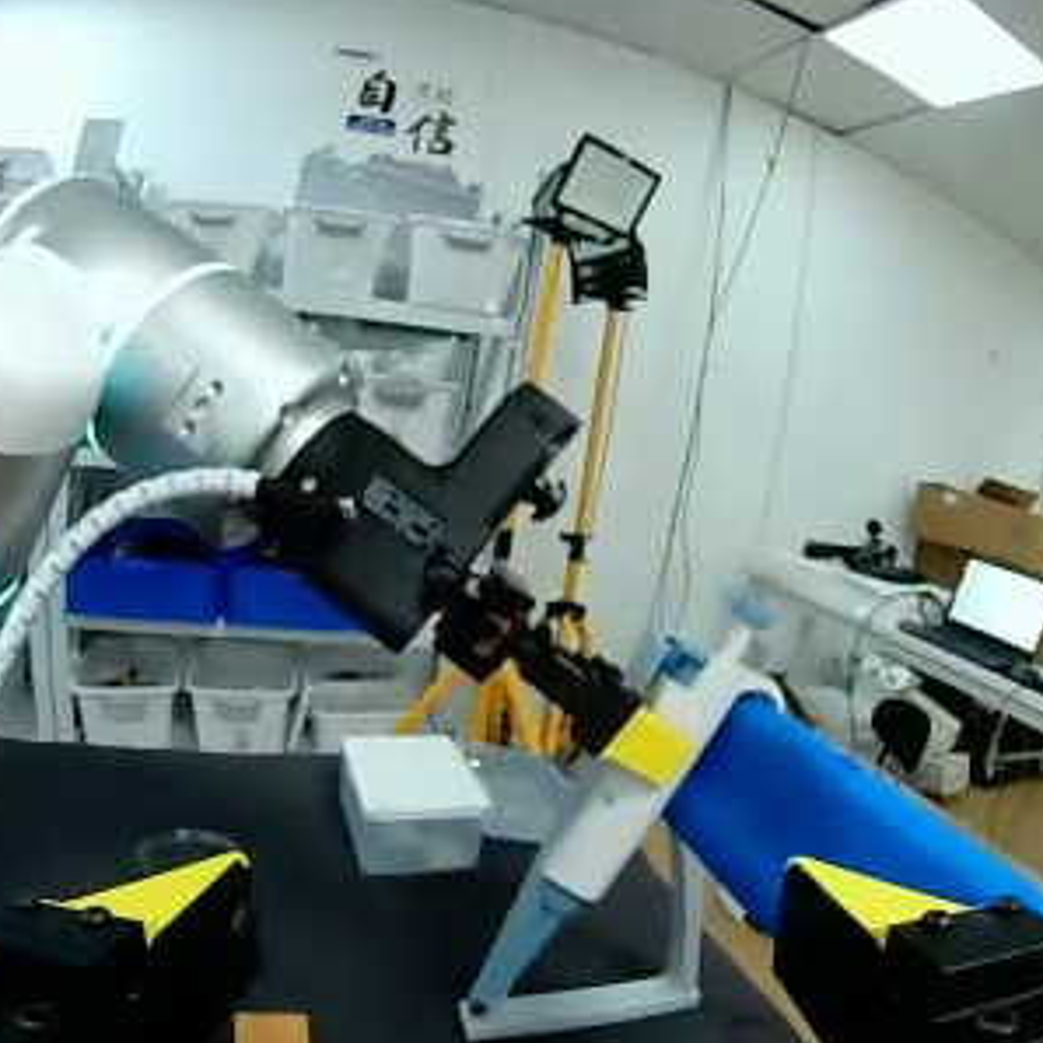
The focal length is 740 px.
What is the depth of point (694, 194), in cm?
237.3
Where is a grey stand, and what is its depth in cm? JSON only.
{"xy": [579, 999], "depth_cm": 43.8}
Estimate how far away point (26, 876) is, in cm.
45.1
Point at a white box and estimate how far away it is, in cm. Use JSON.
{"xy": [411, 806], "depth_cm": 56.1}
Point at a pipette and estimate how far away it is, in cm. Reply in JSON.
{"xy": [586, 845], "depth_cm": 30.5}
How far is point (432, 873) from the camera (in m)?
0.58
